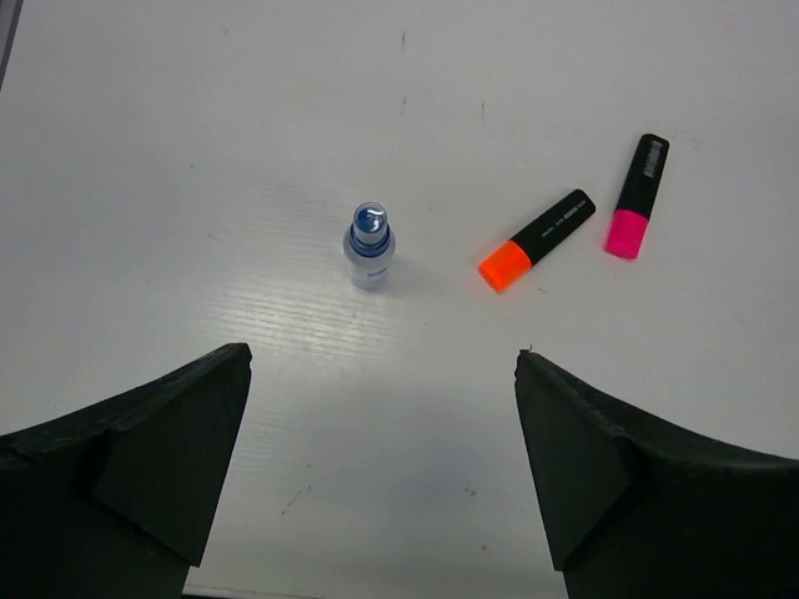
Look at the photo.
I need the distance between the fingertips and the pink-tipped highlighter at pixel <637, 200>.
Around 31.5 cm to the pink-tipped highlighter at pixel <637, 200>.

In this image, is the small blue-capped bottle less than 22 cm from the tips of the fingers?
Yep

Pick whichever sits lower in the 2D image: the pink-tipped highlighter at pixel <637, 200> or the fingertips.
In the 2D image, the fingertips appear lower than the pink-tipped highlighter at pixel <637, 200>.

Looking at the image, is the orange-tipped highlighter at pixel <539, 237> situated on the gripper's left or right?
I'm going with right.

